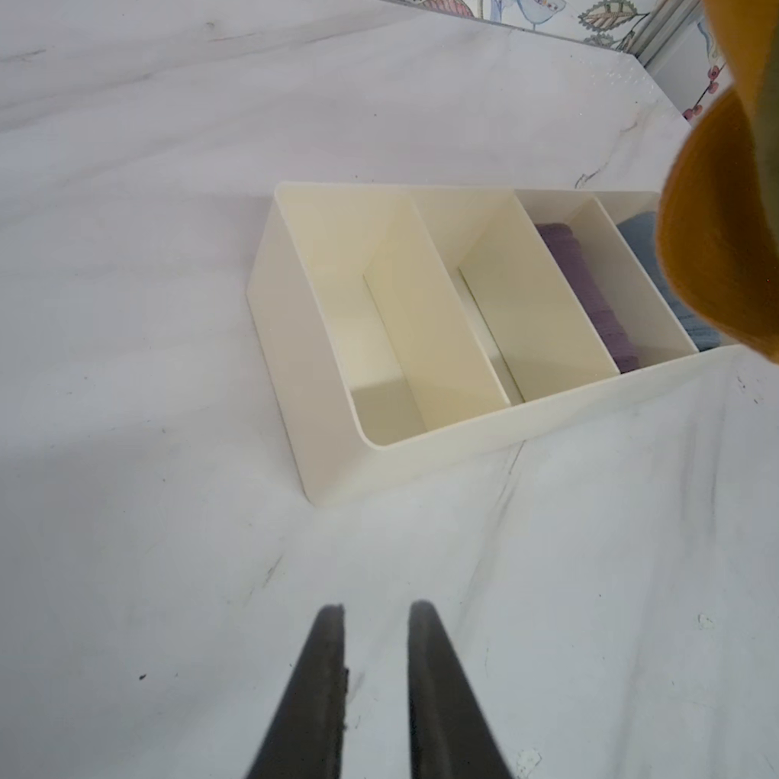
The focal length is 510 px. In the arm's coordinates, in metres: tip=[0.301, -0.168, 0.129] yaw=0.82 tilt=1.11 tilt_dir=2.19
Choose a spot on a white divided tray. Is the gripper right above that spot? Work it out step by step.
White divided tray: pixel (434, 350)
Where the gripper would land: (248, 682)
Offset right in the image ≈ 0.063 m
Offset up in the image ≈ 0.126 m
Image right, in the arm's axes = (cos(yaw), sin(yaw)) = (cos(0.82), sin(0.82)) = (0.682, 0.731)
Image up, in the arm's axes = (-sin(yaw), cos(yaw)) = (-0.731, 0.682)
Move = offset right × image right + offset up × image up = 0.063 × (0.682, 0.731) + 0.126 × (-0.731, 0.682) = (-0.049, 0.132) m
Goal = tip + move = (0.301, -0.168) + (-0.049, 0.132) = (0.252, -0.036) m
Length of the move = √((-0.049)² + 0.132²) = 0.141 m
Lined up (within 0.02 m)? 0.141 ≥ 0.02, so no
